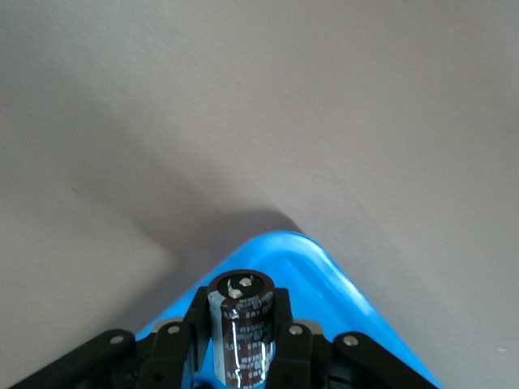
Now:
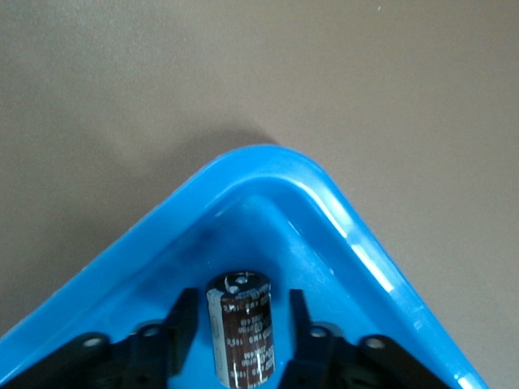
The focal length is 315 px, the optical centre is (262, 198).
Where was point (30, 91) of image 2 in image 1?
[125, 193]
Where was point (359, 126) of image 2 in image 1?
[346, 203]
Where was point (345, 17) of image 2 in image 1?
[334, 130]
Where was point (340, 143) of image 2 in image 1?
[333, 215]
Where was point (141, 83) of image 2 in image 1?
[196, 183]
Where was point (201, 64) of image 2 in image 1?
[235, 168]
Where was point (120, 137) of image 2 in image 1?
[182, 218]
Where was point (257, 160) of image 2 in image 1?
[275, 244]
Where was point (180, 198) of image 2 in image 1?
[227, 268]
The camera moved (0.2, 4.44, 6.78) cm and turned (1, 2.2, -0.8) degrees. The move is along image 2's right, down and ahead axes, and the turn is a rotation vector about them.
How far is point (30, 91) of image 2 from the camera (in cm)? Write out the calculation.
Same point in image 1: (125, 193)
Lens distortion: small
Corrected for the turn = (125, 193) rotated by (-1, -2.2, 0.8) degrees = (110, 196)
Disparity in y = 196 - 91 = 105 px
Pixels from centre = 196 - 198 = -2 px
Depth = (focal length * move down - pixels from centre * move ahead) / disparity = (315 * 4.44 - (-2) * 6.78) / 105 = (1398.6 - (-13.56)) / 105 = 1412.16 / 105 = 13.4 cm
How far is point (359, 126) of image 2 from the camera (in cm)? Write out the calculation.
Same point in image 1: (346, 203)
Lens distortion: small
Corrected for the turn = (346, 203) rotated by (-1, -2.2, 0.8) degrees = (333, 210)
Disparity in y = 210 - 126 = 84 px
Pixels from centre = 210 - 198 = 12 px
Depth = (focal length * move down - pixels from centre * move ahead) / disparity = (315 * 4.44 - 12 * 6.78) / 84 = (1398.6 - 81.36) / 84 = 1317.24 / 84 = 15.7 cm
